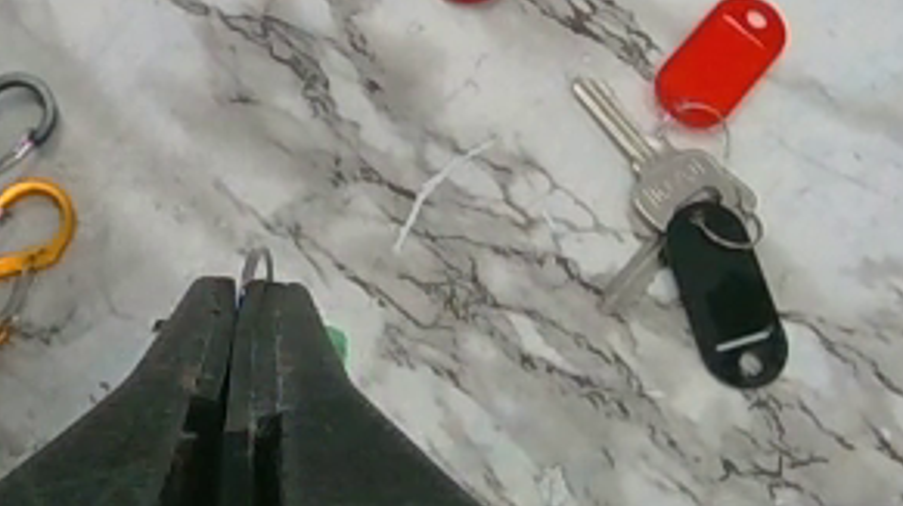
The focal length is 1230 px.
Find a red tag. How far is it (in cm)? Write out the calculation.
Position in the image: (724, 54)
Edge pixels: (690, 34), (748, 85)
Size in the image = √((748 − 690)² + (85 − 34)²) = 77 px
True size ≈ 2.1 cm
Distance from the camera = focal length × true size ÷ size in the image = 1230 × 2.1 ÷ 77 = 33.5 cm
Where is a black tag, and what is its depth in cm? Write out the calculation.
Position in the image: (724, 299)
Edge pixels: (694, 205), (757, 387)
Size in the image = √((757 − 694)² + (387 − 205)²) = 193 px
True size ≈ 4.8 cm
Distance from the camera = focal length × true size ÷ size in the image = 1230 × 4.8 ÷ 193 = 30.6 cm
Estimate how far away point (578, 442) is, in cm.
30.1
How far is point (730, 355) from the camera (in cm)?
30.6
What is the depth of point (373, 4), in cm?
35.0
